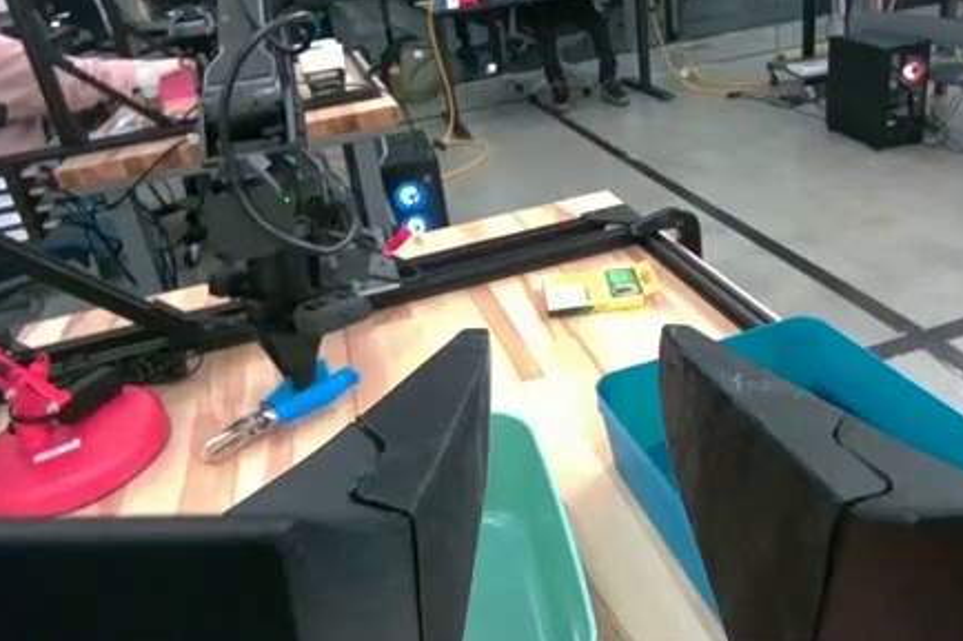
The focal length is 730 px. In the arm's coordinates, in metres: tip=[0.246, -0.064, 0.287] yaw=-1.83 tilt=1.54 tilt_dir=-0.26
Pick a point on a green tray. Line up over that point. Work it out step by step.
Green tray: at (531, 606)
Going straight down, the gripper lands: below the image
Gap right in the image ~ -0.049 m
Gap up in the image ~ 0.216 m
Image right, in the arm's axes = (cos(yaw), sin(yaw)) = (cos(-1.83), sin(-1.83)) = (-0.256, -0.967)
Image up, in the arm's axes = (-sin(yaw), cos(yaw)) = (0.967, -0.256)
Move = gap right * image right + gap up * image up = -0.049 * (-0.256, -0.967) + 0.216 * (0.967, -0.256) = (0.221, -0.008) m
New position = tip + move = (0.246, -0.064) + (0.221, -0.008) = (0.467, -0.072) m
Length of the move = sqrt(0.221**2 + (-0.008)**2) = 0.221 m
Already lined up (within 0.02 m)? 0.221 >= 0.02, so no
